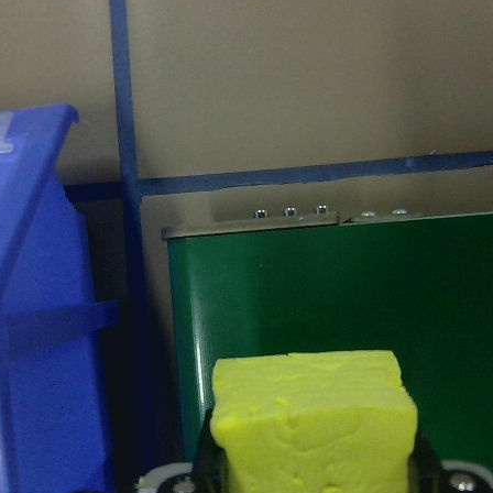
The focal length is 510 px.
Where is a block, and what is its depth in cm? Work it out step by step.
Location: (314, 429)
Endpoints: (212, 434), (414, 434)
Apparent size = 414 - 212 = 202 px
Real size ≈ 5.1 cm
Distance = focal length · real size / apparent size = 510 · 5.1 / 202 = 12.9 cm
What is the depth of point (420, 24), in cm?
29.3
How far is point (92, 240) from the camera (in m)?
0.293
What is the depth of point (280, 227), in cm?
22.6
